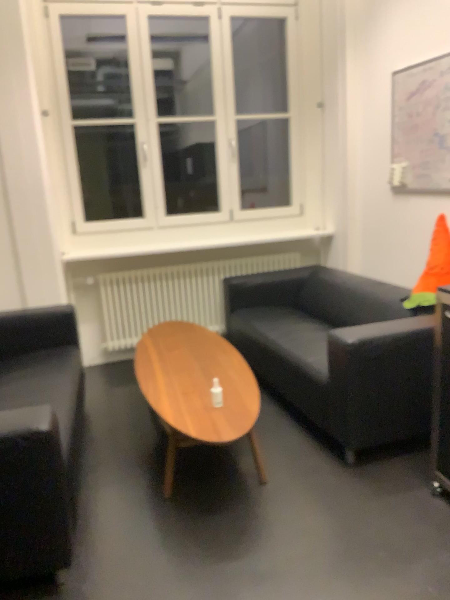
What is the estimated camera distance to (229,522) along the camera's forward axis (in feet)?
6.74

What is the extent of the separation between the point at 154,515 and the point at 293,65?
3.56 metres

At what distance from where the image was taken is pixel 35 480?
163 centimetres

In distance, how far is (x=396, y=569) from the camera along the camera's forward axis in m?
1.78

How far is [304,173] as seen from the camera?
4.23m

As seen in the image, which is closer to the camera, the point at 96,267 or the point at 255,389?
the point at 255,389

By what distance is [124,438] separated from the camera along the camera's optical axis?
2.79 metres

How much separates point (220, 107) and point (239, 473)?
109 inches

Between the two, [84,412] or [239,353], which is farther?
[239,353]

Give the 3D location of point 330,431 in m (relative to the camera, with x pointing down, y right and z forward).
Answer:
(0.67, 0.52, 2.46)

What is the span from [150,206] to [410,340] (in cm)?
237

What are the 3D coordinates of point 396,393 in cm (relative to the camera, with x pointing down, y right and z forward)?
(47, 80, 236)

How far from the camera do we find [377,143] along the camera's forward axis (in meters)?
3.30

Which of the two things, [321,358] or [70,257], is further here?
[70,257]

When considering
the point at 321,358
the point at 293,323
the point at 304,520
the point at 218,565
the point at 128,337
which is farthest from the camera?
the point at 128,337

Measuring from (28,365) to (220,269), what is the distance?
1745 mm

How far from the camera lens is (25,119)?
10.3ft

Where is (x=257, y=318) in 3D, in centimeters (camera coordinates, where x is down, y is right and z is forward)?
(18, 24, 357)

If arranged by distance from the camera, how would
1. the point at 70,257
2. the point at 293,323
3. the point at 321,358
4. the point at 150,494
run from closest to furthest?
1. the point at 150,494
2. the point at 321,358
3. the point at 293,323
4. the point at 70,257

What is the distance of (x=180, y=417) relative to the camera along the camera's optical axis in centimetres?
215

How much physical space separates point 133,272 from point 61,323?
3.00 feet

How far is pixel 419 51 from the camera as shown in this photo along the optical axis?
110 inches

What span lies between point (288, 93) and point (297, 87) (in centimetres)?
10
